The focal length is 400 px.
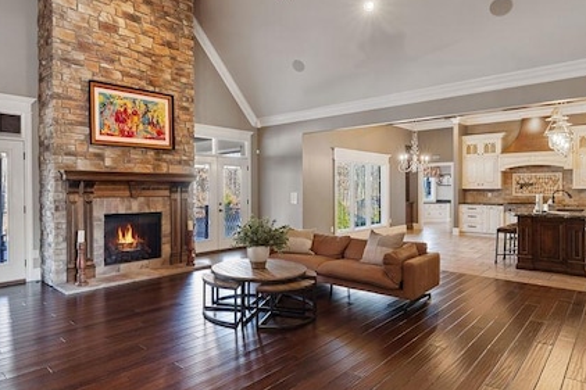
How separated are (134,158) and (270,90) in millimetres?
3441

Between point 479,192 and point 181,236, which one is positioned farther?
point 479,192

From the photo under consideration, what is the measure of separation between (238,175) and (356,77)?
3442 mm

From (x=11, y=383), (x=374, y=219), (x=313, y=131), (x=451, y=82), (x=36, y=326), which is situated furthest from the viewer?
(x=374, y=219)

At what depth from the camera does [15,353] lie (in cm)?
314

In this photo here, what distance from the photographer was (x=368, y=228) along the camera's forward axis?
37.8 ft

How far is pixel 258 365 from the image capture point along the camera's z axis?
10.2ft

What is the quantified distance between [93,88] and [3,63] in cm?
123

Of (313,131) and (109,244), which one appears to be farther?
(313,131)

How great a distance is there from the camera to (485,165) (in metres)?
11.9

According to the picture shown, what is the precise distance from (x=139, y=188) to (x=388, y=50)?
456cm

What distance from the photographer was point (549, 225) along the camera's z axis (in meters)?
7.02

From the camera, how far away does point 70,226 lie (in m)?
5.48

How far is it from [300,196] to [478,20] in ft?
15.0

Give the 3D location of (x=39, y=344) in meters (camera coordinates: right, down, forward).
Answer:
(-2.27, 1.34, 3.34)

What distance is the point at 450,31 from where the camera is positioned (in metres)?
5.96

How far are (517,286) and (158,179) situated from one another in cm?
553

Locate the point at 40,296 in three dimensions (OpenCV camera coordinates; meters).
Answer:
(-3.26, 1.31, 4.84)

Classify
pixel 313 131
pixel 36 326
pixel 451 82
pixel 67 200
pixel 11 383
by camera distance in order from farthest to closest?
1. pixel 313 131
2. pixel 451 82
3. pixel 67 200
4. pixel 36 326
5. pixel 11 383

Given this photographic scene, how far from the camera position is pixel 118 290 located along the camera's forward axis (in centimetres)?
522

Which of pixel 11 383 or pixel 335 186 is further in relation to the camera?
pixel 335 186

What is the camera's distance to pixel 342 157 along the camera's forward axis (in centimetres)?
1029

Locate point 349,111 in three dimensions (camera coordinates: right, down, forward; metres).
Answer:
(1.06, -1.62, 8.00)
